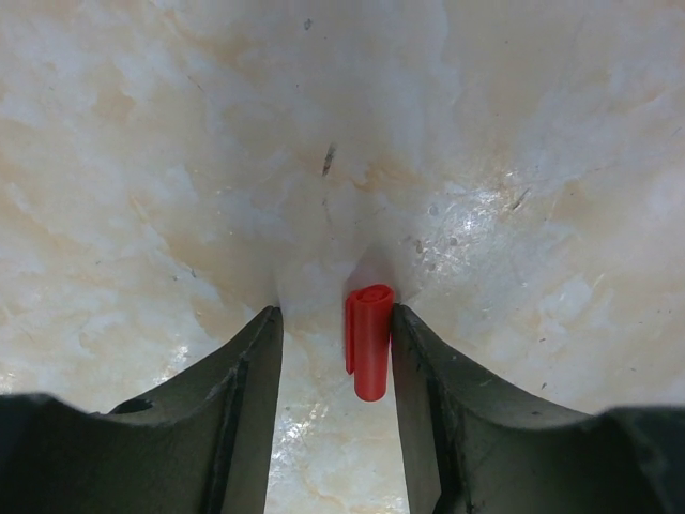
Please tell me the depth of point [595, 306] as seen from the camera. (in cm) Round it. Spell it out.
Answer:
fifteen centimetres
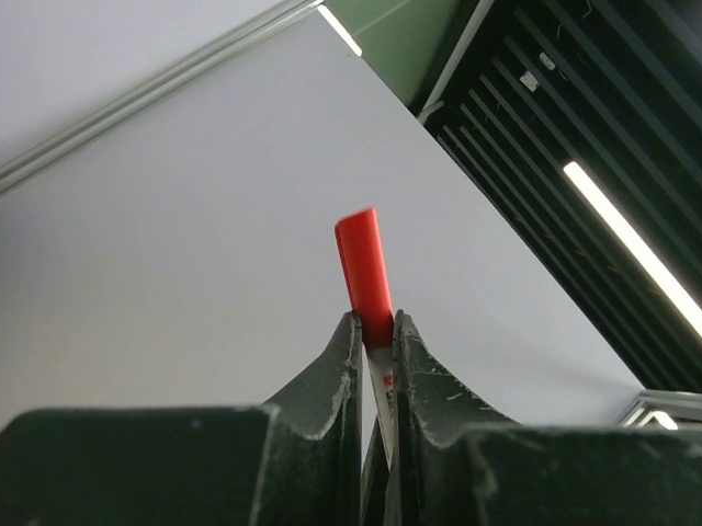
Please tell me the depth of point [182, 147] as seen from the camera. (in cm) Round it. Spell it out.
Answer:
eighty-seven centimetres
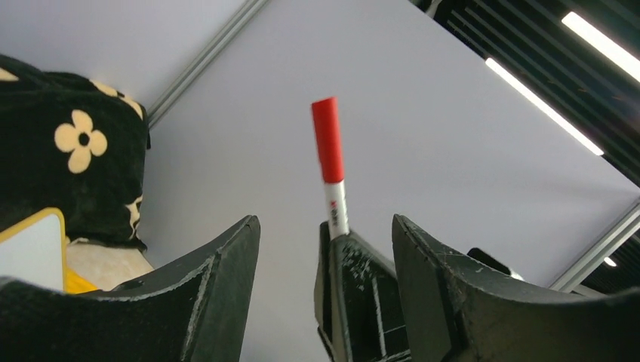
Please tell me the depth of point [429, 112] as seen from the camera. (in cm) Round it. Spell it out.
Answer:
seventy-nine centimetres
